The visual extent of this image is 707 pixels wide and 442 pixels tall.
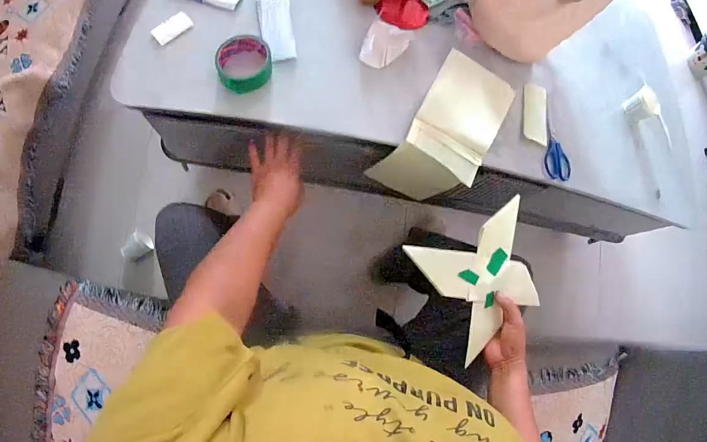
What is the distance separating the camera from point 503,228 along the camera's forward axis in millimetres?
535

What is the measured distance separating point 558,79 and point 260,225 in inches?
26.34

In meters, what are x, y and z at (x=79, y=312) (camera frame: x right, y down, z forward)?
(-0.485, 0.165, 0.532)

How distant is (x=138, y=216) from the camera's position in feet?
3.361

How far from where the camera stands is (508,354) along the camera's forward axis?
50.6cm

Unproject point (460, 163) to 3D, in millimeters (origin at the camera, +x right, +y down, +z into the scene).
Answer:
(171, -91, 581)

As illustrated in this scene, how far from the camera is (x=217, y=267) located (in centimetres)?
39.6

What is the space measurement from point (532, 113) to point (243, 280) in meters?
0.584

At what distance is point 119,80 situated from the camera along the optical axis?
0.526 m

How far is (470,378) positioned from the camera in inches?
20.72

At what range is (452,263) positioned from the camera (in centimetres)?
51.4

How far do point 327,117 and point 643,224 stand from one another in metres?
1.038

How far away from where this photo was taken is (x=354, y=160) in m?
0.617

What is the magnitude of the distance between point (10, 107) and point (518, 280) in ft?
3.558

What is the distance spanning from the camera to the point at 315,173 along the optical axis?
0.617 m

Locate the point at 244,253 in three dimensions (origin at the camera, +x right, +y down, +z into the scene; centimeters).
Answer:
(-12.5, 3.7, 42.6)

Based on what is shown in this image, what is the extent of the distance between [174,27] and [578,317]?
158.3 centimetres

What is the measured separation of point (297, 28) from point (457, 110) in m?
0.304
